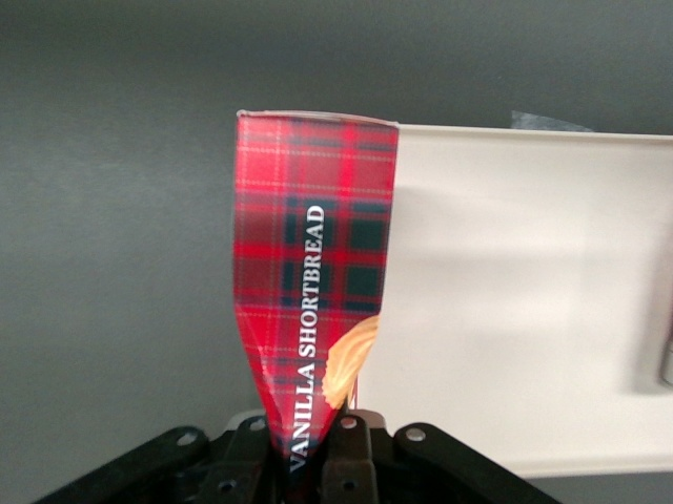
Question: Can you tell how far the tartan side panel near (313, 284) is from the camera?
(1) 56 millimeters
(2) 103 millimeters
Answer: 2

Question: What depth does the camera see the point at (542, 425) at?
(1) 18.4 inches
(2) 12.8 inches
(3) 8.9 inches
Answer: 2

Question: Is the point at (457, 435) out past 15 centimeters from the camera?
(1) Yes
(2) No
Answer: 1

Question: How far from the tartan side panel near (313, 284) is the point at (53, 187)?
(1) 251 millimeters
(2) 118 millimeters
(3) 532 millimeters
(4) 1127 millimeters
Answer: 1

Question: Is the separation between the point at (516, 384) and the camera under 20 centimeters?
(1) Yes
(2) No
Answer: 2

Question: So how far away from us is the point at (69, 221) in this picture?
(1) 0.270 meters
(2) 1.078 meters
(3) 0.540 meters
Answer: 1

